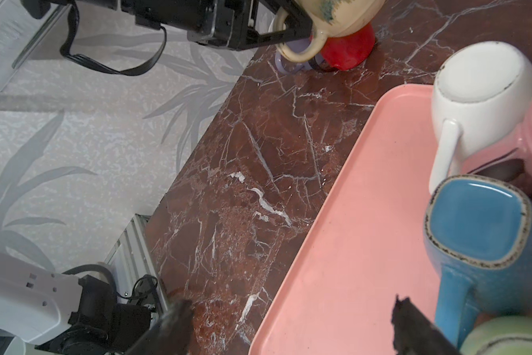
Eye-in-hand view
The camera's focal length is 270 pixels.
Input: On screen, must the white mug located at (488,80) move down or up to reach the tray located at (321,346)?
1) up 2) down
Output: 2)
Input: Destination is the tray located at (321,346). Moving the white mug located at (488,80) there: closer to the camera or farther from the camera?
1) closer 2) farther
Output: 2)
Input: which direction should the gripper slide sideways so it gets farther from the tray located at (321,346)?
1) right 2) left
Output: 2)
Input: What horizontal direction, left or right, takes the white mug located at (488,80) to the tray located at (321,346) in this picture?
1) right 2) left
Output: 2)
